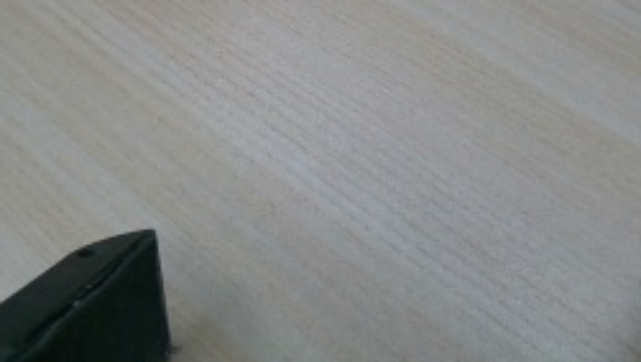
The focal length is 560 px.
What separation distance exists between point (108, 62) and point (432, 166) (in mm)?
93

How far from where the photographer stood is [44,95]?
158 millimetres

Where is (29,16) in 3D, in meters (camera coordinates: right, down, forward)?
(-0.083, -0.047, 0.173)

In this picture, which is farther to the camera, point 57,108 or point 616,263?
point 57,108

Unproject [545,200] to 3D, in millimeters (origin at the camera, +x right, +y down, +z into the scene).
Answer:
(53, 4, 126)

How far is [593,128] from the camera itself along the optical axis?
0.13m

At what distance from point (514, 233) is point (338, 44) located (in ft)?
0.23

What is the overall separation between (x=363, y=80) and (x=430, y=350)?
0.237 ft

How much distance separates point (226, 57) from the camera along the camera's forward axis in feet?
0.52

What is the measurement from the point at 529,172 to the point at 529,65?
1.30 inches

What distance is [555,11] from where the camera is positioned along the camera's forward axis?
15.3 cm

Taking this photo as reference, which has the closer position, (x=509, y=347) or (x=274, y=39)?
(x=509, y=347)

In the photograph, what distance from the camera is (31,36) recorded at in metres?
0.17

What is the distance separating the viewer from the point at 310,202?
0.437ft

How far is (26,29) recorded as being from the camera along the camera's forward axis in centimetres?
17.1

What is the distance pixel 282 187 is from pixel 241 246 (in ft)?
0.06

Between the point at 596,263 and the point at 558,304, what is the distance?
0.044 ft

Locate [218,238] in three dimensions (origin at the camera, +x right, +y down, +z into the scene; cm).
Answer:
(-2.3, 1.4, 13.2)

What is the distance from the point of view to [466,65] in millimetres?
147

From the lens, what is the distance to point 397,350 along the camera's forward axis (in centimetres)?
11.4

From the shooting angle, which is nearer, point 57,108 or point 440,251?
point 440,251
